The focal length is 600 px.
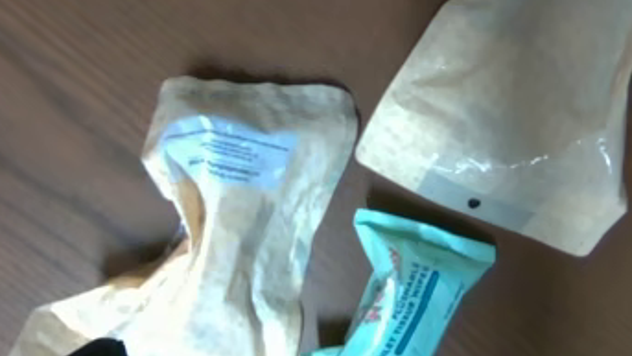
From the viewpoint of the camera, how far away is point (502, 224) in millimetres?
358

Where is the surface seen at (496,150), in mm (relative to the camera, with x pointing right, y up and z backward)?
(102, 16, -332)

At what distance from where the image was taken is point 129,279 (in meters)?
0.320

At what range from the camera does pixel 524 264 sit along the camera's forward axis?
0.364 m

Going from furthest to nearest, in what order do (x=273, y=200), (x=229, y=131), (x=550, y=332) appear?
(x=550, y=332) > (x=273, y=200) > (x=229, y=131)

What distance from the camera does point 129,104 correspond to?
370 millimetres

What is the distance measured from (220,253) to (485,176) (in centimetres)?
15.4

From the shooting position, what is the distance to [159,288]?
0.316m

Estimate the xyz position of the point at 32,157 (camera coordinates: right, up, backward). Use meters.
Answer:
(-0.172, 0.013, -0.372)

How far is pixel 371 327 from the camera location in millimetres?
323

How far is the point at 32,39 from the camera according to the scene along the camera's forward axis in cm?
37.1

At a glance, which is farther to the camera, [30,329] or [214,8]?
[214,8]

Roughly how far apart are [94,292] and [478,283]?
0.721 ft

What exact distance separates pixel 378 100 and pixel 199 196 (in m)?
0.124

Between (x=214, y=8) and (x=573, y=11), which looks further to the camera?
(x=214, y=8)

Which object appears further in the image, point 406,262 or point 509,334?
point 509,334

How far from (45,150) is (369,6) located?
0.216m

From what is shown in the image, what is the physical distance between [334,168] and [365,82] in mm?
58

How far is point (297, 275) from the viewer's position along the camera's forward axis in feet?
1.201

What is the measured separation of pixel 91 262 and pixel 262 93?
0.488 ft

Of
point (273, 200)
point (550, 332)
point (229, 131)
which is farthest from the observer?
point (550, 332)

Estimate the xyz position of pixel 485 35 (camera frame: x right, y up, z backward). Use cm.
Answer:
(9.7, 8.1, -33.6)

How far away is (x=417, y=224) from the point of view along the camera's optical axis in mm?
342
